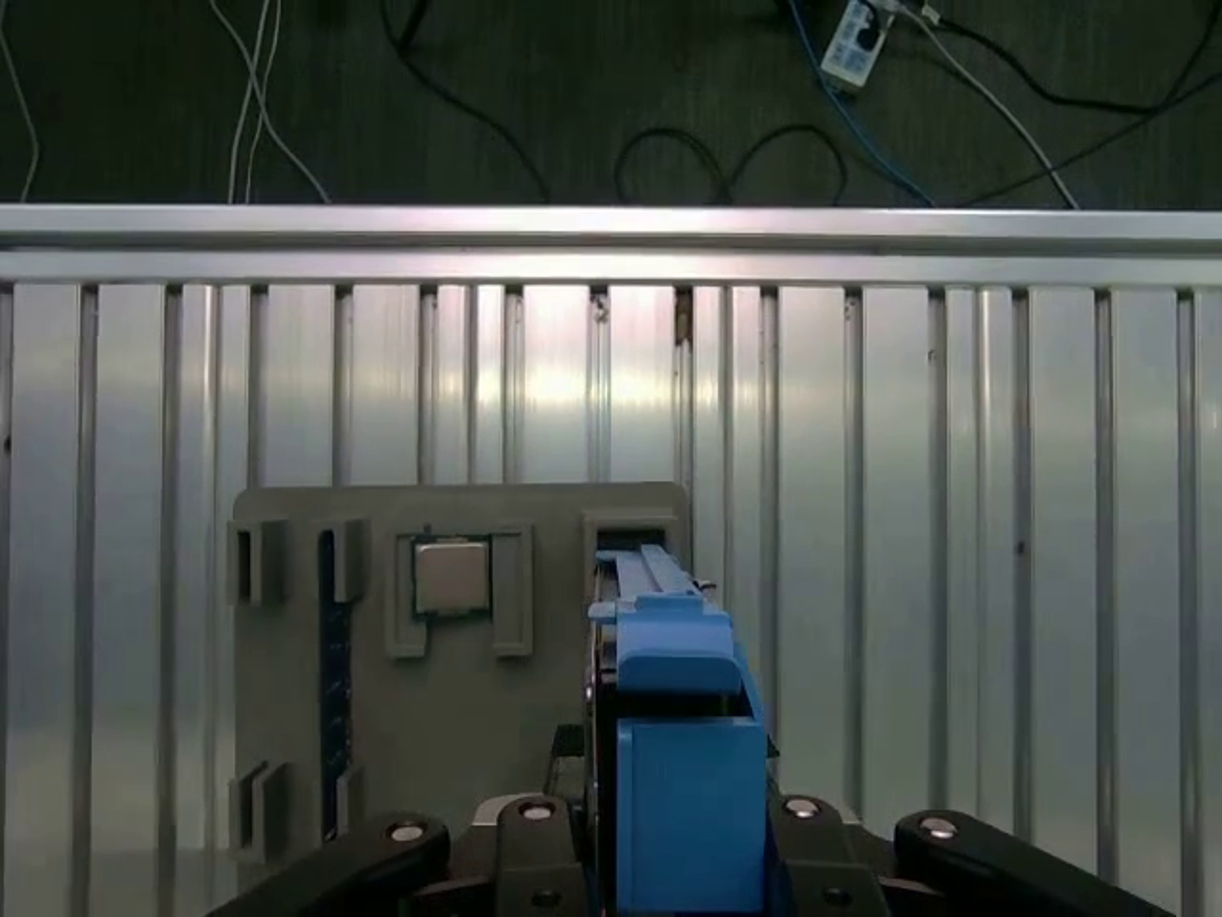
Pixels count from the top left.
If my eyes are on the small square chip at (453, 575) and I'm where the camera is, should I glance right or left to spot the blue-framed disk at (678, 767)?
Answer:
right
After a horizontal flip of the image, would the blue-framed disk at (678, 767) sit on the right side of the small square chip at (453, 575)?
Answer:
no
